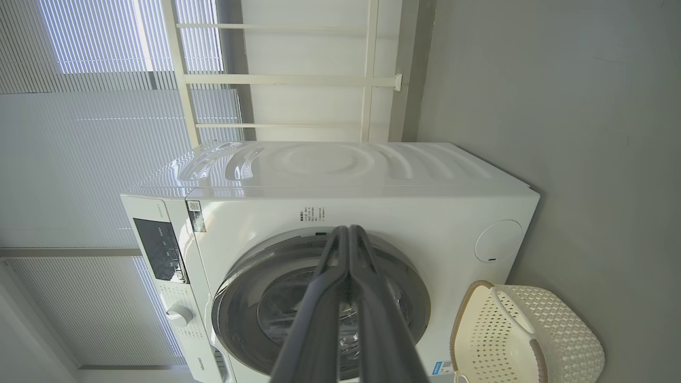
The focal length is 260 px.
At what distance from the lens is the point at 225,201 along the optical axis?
1.432 ft

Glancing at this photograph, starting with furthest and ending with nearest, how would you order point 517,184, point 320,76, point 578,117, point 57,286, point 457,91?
point 57,286, point 320,76, point 457,91, point 517,184, point 578,117

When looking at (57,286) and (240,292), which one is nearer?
(240,292)

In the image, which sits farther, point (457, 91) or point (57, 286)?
point (57, 286)

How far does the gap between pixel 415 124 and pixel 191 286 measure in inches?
37.39

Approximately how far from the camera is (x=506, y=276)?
57.4cm

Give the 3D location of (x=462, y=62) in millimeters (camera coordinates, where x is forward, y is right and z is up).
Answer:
(798, 380, 394)

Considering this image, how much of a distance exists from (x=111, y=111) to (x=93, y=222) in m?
0.638

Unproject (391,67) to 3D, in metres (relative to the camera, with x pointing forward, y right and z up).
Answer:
(1.090, 0.221, 0.512)

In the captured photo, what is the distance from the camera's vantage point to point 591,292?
405 mm

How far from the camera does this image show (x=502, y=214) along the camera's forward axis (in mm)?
489

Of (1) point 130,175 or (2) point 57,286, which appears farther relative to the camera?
(2) point 57,286

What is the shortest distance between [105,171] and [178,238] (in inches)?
44.76

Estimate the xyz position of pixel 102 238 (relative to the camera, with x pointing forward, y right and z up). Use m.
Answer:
(1.391, -1.278, -0.258)

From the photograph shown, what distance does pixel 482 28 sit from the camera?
678 mm

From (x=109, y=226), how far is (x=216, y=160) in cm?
125.9

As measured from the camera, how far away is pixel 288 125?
1118 millimetres

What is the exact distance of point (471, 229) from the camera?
0.501m

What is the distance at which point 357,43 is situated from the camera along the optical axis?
1020 mm

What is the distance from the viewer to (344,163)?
1.776 ft

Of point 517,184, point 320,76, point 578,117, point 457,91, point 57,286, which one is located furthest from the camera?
point 57,286

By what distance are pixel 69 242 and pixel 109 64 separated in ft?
3.369

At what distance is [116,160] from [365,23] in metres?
1.263
